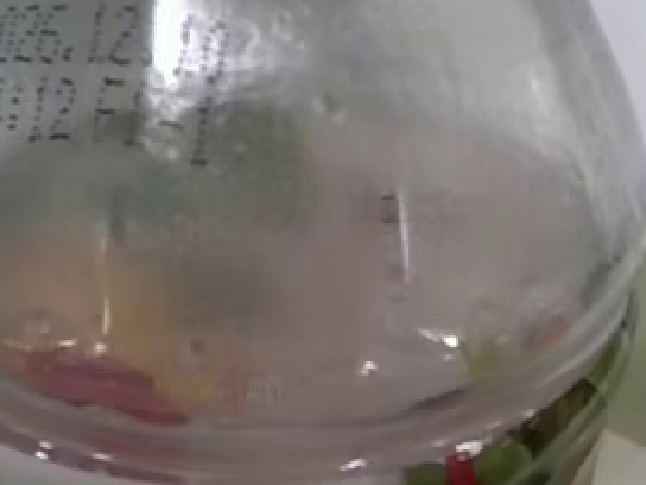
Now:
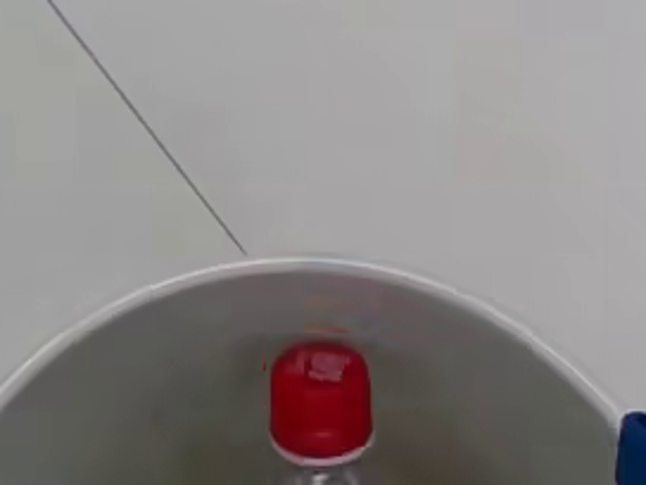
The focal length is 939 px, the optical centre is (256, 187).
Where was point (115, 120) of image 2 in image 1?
out of view
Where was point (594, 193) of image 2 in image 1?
out of view
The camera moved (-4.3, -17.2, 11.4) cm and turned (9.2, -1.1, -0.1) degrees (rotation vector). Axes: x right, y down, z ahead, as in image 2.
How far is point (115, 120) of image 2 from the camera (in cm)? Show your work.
In image 1: out of view, so can't triangulate
Estimated depth ≈ 58.7 cm
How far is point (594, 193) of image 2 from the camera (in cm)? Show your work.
In image 1: out of view, so can't triangulate
Estimated depth ≈ 52.7 cm
